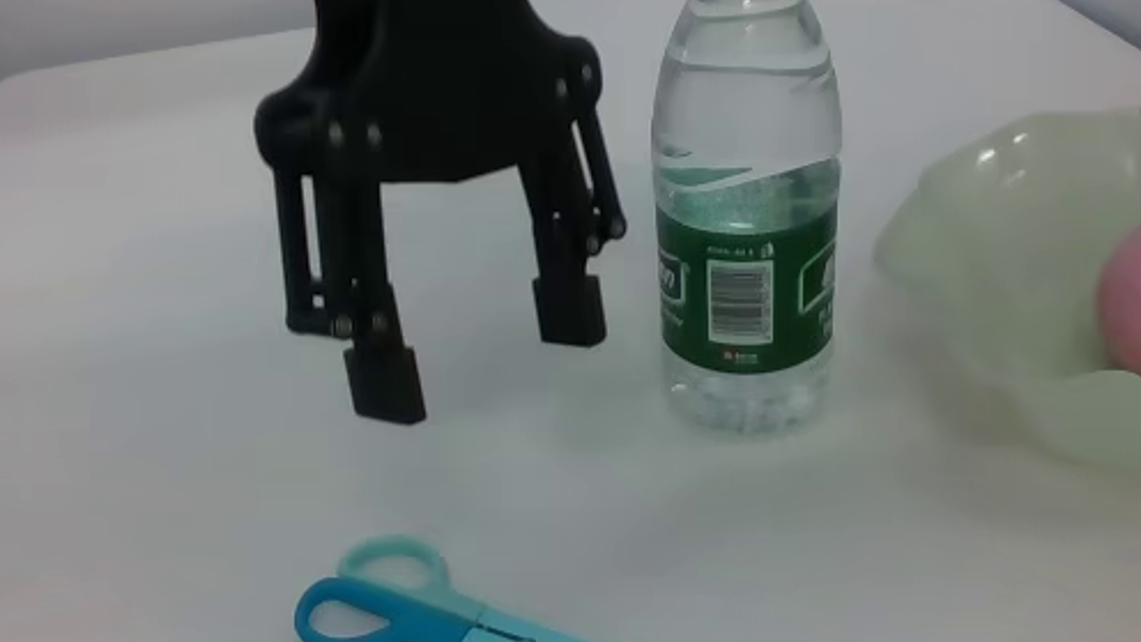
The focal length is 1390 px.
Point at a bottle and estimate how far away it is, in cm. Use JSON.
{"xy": [744, 169], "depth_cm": 42.5}
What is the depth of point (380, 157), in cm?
34.3
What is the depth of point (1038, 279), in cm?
52.1
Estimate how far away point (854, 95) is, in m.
0.71
